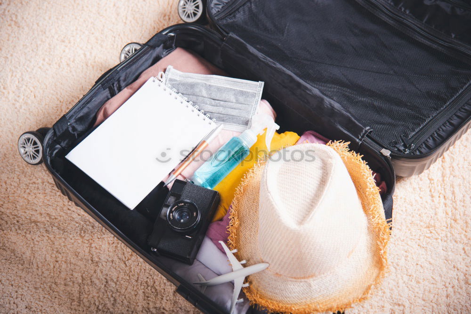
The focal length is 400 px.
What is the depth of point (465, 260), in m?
0.707
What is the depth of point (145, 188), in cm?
60.2
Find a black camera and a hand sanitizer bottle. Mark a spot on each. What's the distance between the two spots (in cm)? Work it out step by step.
Black camera: pixel (183, 221), depth ~ 56.1 cm
Hand sanitizer bottle: pixel (233, 153), depth ~ 61.2 cm
Offset across the image ~ 11.8 cm
Depth offset = 61.2 - 56.1 = 5.1 cm
Distance = sqrt(offset across the image**2 + depth offset**2) = sqrt(11.8**2 + 5.1**2) = 12.9 cm
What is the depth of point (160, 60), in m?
0.702
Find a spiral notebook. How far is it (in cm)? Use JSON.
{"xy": [142, 142], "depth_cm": 62.8}
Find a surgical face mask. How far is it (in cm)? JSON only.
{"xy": [219, 96], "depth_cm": 66.5}
